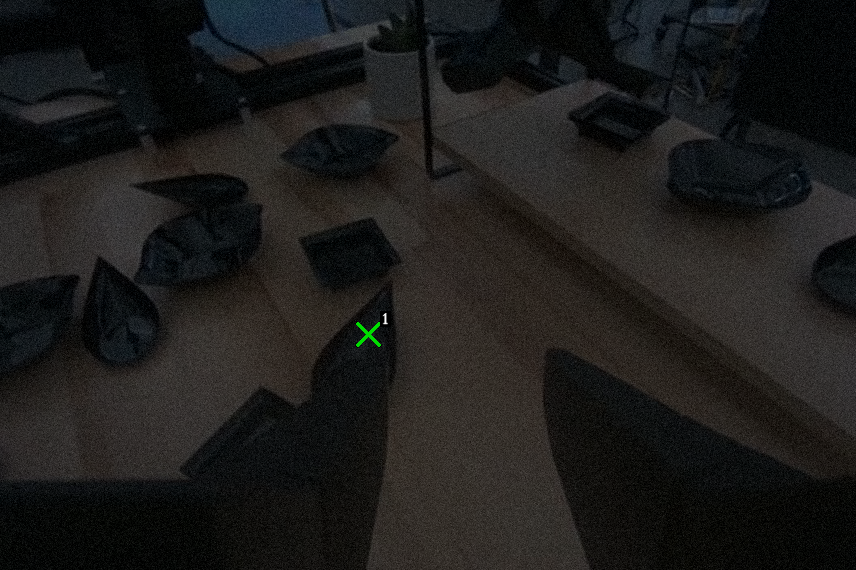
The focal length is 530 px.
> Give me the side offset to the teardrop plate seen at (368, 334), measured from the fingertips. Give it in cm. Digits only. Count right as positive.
-4.3
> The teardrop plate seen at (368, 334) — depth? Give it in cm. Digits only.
32.8
